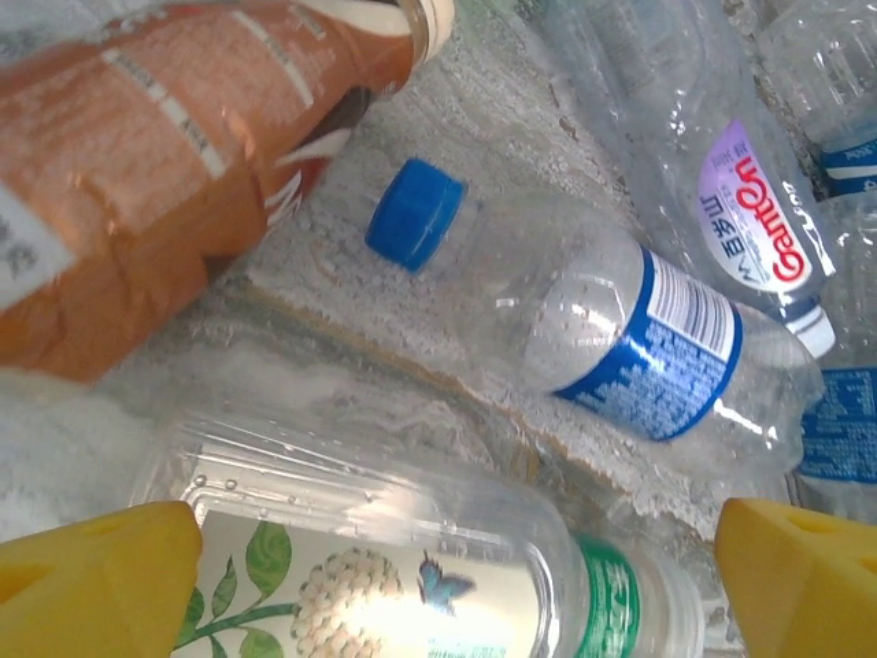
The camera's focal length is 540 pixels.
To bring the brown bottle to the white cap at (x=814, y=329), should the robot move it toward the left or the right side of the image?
right
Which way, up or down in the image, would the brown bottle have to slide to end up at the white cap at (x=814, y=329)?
down
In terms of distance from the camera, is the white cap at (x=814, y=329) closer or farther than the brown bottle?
farther
